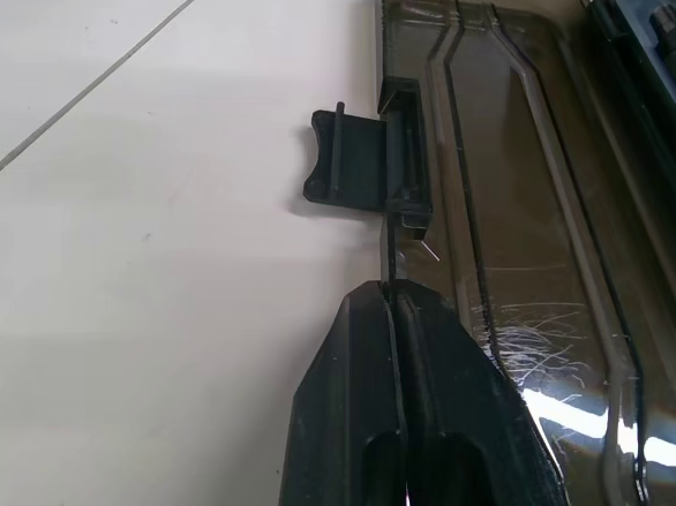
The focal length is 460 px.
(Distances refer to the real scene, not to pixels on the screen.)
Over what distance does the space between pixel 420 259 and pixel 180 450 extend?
0.065m

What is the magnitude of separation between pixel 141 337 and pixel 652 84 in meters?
0.158

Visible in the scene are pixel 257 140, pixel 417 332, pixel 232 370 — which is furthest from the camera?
pixel 257 140

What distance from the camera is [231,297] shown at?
105 mm

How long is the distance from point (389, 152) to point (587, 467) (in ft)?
0.272

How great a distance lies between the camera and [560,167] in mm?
130

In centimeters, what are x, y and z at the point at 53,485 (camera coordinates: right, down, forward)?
(-5.1, 4.2, 8.1)

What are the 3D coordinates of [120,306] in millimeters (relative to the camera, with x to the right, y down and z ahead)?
(-49, 12, 102)

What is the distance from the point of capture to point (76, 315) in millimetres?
100

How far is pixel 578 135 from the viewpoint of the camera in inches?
5.49

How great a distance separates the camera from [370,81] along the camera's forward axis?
15.8 cm

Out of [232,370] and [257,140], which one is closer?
[232,370]

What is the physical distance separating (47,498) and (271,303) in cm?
5.5

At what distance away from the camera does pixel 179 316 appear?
0.102 meters

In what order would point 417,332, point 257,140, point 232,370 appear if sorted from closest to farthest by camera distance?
point 417,332, point 232,370, point 257,140

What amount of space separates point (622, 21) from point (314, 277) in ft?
0.454

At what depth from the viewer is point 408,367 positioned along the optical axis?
64mm

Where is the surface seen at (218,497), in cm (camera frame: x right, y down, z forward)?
(-2.2, 4.4, 8.1)

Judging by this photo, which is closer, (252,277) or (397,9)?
(252,277)

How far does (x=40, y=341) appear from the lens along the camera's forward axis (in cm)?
9.6

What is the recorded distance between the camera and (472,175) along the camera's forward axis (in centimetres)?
12.5
